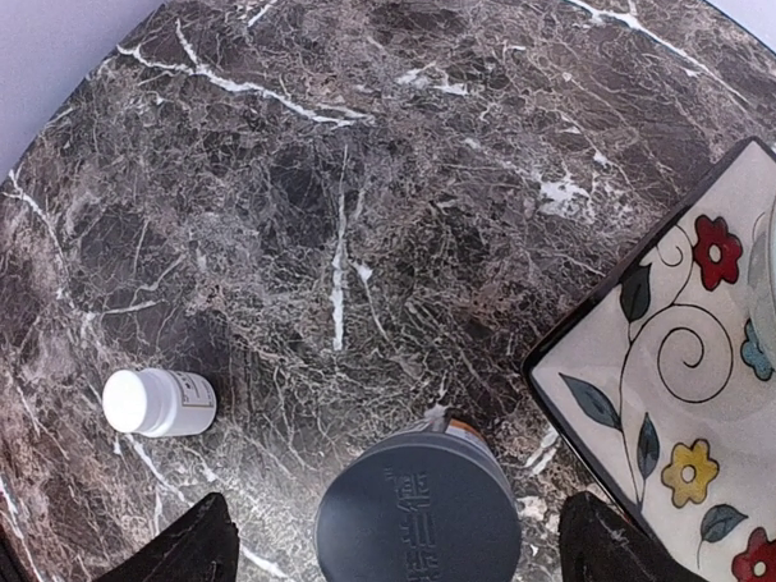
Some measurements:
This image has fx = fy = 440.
Query: In standard image coordinates, is the x value of the bottle at [151, 401] greater than half the image width?
[A] yes
[B] no
Result: [B] no
Query: To reach the flowered square plate at [657, 381] from the image centre, should the gripper move away from or towards the image's left edge?
[A] away from
[B] towards
Result: [A] away from
